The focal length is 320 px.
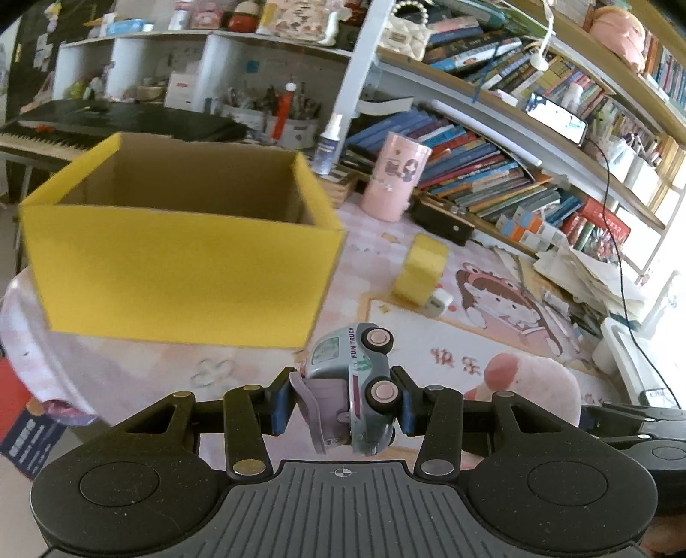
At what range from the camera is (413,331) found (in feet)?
1.15

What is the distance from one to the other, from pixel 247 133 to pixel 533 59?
0.68 meters

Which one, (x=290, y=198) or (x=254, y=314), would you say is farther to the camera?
(x=290, y=198)

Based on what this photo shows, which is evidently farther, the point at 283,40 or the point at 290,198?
the point at 283,40

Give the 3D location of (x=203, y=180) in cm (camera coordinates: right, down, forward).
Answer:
(-17.1, -13.9, 34.4)

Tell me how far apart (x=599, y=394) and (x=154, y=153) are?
70.7 cm

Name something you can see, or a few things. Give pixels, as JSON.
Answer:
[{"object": "piano keyboard", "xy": [39, 140]}]

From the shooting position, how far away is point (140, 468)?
5.2cm

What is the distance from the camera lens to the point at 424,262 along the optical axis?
349 millimetres

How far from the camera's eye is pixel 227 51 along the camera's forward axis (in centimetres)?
66.1

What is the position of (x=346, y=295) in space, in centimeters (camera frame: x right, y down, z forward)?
(0.1, -0.1, 36.3)

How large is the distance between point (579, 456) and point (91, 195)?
15.24 inches

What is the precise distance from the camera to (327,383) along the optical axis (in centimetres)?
12.4

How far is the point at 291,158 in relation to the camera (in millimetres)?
361

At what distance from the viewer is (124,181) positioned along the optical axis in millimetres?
308

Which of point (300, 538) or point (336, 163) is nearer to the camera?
point (300, 538)

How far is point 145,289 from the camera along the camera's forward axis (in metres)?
0.19

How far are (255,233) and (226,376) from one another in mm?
113
